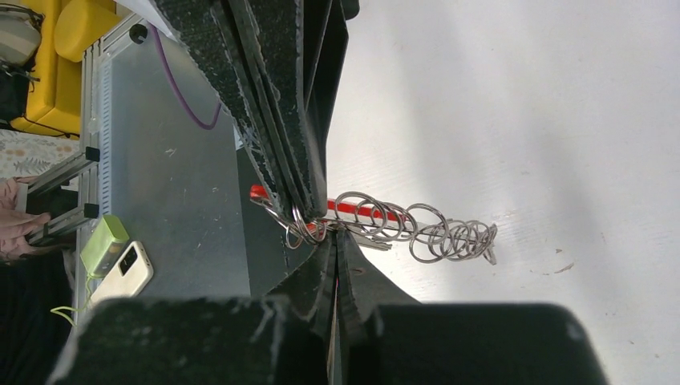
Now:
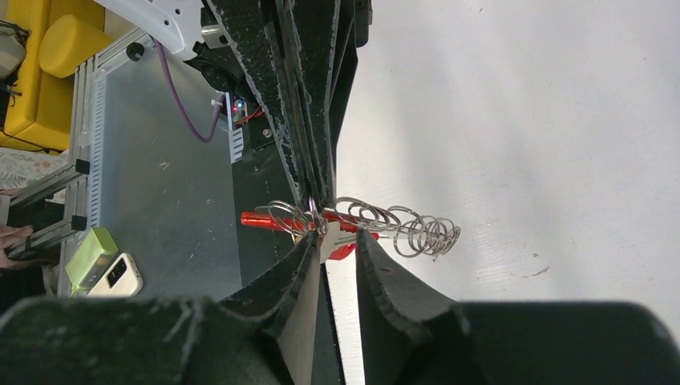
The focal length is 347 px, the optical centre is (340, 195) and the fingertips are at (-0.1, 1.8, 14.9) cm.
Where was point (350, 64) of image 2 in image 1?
[338, 41]
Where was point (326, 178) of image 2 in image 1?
[309, 186]
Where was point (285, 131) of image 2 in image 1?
[253, 134]
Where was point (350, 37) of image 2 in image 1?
[333, 9]
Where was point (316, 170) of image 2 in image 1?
[296, 177]
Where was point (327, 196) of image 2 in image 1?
[313, 206]
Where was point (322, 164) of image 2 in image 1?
[303, 171]
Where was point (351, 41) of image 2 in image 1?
[336, 13]
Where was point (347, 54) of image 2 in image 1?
[331, 31]
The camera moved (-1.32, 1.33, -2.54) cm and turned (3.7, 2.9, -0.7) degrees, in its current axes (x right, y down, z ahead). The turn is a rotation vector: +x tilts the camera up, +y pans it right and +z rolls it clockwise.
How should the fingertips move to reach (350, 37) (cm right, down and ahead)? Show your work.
In image 1: (333, 9)
Lens distortion: small
Without the rotation = (333, 9) rotated by (-3.7, -2.9, 0.7) degrees = (318, 36)
Shift in x = 318 - 350 = -32 px
Pixels from centre = 318 - 340 = -22 px
Depth = (focal length * move right - pixels from centre * move ahead) / shift = (347 * (-1.32) - (-22) * (-2.54)) / (-32) = (-458.04 - 55.88) / (-32) = -513.92 / (-32) = 16.1 cm
Right of the camera = (x - centre x) * depth / focal length = (350 - 340) * 16.1 / 347 = 0.5 cm
Down from the camera = (y - centre y) * depth / focal length = (37 - 195) * 16.1 / 347 = -7.3 cm
From the fingertips = (right, down, depth) - fingertips = (0.5, -7.3, 16.1) - (-0.1, 1.8, 14.9) = (0.6, -9.1, 1.2) cm
Would the fingertips close on that exact spot? no
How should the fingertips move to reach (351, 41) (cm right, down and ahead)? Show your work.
In image 1: (336, 13)
Lens distortion: small
Without the rotation = (336, 13) rotated by (-3.7, -2.9, 0.7) degrees = (321, 40)
Shift in x = 321 - 351 = -30 px
Pixels from centre = 321 - 340 = -19 px
Depth = (focal length * move right - pixels from centre * move ahead) / shift = (347 * (-1.32) - (-19) * (-2.54)) / (-30) = (-458.04 - 48.26) / (-30) = -506.3 / (-30) = 16.9 cm
Right of the camera = (x - centre x) * depth / focal length = (351 - 340) * 16.9 / 347 = 0.5 cm
Down from the camera = (y - centre y) * depth / focal length = (41 - 195) * 16.9 / 347 = -7.5 cm
From the fingertips = (right, down, depth) - fingertips = (0.5, -7.5, 16.9) - (-0.1, 1.8, 14.9) = (0.6, -9.3, 2.0) cm
Would the fingertips close on that exact spot? no
